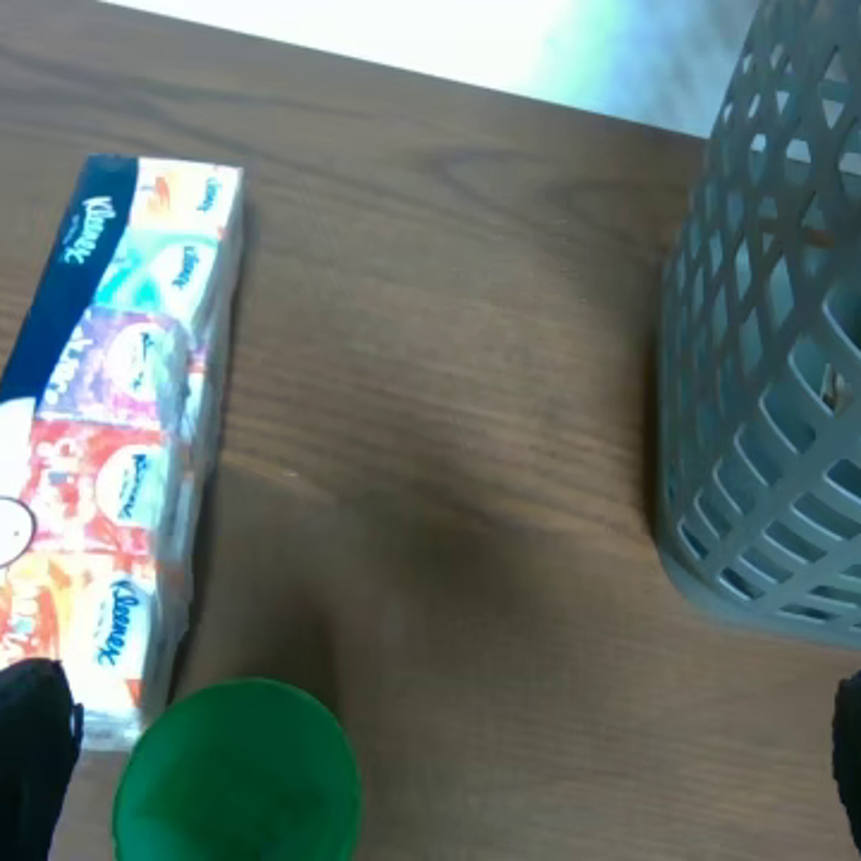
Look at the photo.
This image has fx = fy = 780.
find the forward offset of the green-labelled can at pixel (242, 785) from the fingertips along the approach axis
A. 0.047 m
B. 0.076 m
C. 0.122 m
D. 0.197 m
B
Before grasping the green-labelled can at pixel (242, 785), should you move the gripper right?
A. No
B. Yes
A
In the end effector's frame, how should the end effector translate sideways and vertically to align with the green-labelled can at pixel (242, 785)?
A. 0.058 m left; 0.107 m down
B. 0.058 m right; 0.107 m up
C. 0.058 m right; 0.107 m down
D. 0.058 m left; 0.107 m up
A
